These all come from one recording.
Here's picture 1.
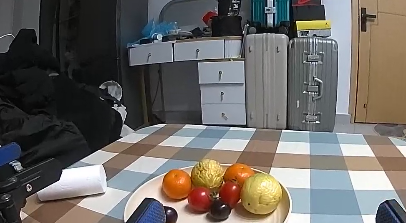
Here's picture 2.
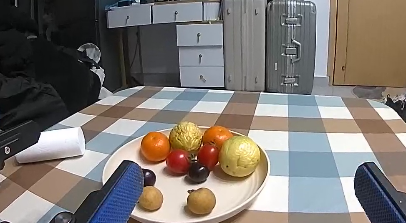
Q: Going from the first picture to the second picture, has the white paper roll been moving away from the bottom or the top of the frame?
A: The bottom
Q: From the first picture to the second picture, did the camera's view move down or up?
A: Down
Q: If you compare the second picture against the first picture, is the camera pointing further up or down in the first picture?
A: Up
